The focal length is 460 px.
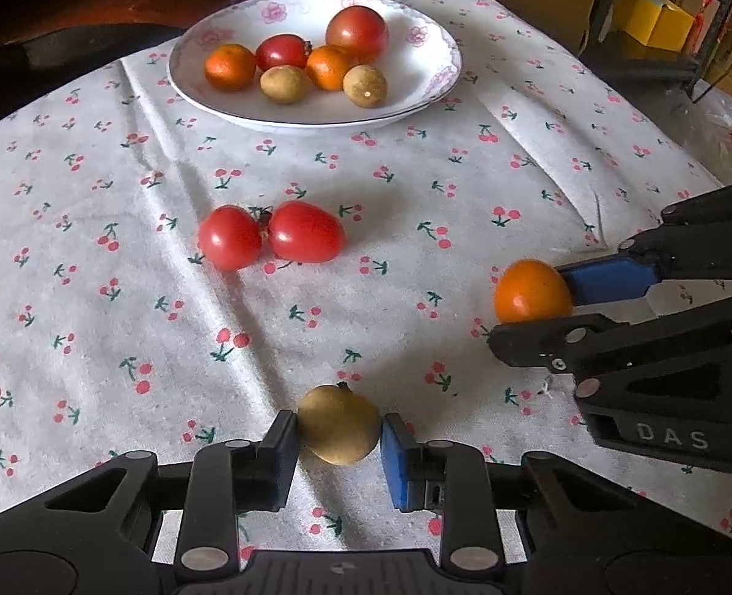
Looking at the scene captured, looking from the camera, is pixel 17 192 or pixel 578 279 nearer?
pixel 578 279

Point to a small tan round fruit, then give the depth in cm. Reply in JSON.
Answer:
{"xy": [338, 424], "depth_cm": 13.6}

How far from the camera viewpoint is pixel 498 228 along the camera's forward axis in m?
0.224

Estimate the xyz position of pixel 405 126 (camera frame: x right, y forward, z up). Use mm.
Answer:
(24, 260, 103)

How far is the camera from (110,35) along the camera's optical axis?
0.332m

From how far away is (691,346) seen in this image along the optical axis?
0.097 metres

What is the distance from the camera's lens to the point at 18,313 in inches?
6.91

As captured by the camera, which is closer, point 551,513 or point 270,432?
point 551,513

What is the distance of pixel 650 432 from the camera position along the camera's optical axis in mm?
92

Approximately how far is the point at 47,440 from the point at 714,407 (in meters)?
0.222

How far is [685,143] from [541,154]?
0.635 m

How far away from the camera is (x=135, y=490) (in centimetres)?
7.3

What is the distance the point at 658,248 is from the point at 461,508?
0.128m

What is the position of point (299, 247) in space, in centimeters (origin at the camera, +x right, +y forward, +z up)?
(-2.8, 18.9, 2.1)

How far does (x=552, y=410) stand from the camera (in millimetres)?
176

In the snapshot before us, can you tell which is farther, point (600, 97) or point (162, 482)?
point (600, 97)

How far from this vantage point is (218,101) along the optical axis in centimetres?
23.8

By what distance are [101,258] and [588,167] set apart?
0.900 feet

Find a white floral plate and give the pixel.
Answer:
[422,88]
